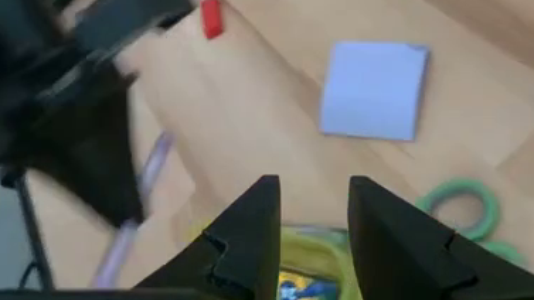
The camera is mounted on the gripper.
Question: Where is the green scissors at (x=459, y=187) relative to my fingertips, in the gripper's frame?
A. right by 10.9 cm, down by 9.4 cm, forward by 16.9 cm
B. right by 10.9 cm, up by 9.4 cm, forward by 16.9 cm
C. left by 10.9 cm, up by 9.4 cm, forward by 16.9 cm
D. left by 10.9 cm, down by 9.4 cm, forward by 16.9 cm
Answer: A

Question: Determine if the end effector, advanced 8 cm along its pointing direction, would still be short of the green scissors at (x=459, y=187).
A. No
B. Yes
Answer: B

